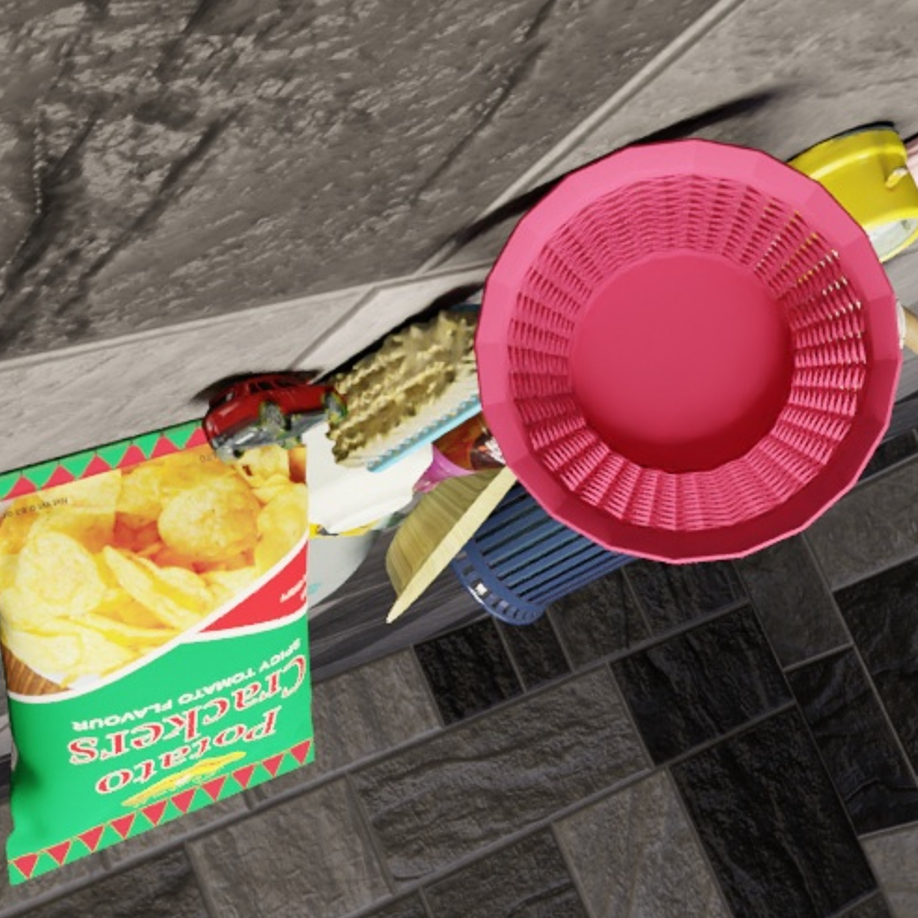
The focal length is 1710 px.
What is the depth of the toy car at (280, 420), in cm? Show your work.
Opposite edges: (201, 426), (334, 393)
Physical size across the view ≈ 7.1 cm
Size in the image = √((334 − 201)² + (426 − 393)²) = 137 px
Distance from the camera = focal length × physical size ÷ size in the image = 1710 × 7.1 ÷ 137 = 88.6 cm
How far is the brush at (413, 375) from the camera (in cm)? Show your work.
Opposite edges: (475, 301), (338, 463)
Physical size across the view ≈ 11.3 cm
Size in the image = √((475 − 338)² + (463 − 301)²) = 212 px
Distance from the camera = focal length × physical size ÷ size in the image = 1710 × 11.3 ÷ 212 = 91.1 cm
